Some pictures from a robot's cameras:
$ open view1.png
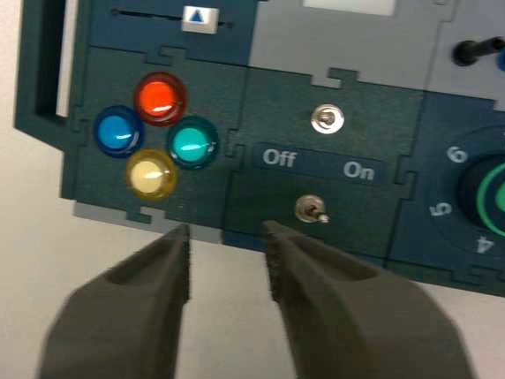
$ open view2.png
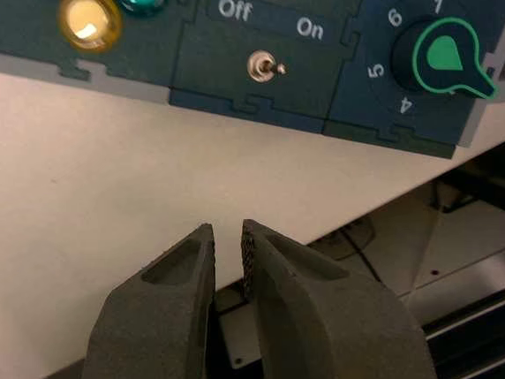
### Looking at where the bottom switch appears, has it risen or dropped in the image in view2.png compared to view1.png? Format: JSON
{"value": "risen"}

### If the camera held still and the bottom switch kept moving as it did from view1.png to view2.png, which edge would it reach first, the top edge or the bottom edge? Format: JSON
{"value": "the top edge"}

